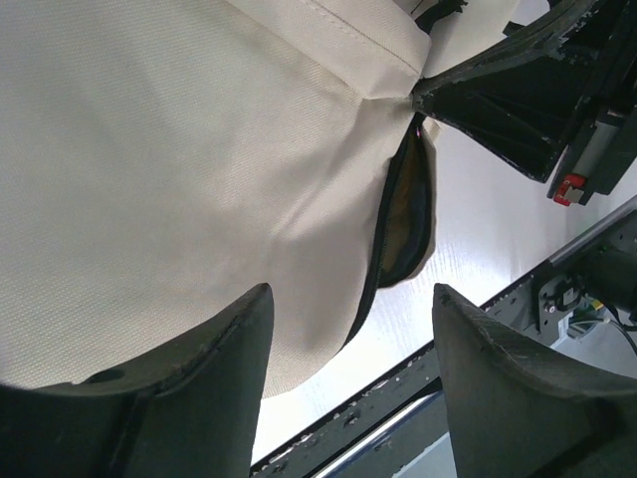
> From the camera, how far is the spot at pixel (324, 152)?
0.212 metres.
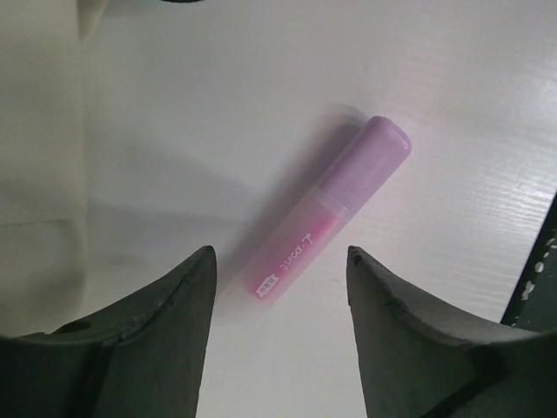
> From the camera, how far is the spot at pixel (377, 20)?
0.161 metres.
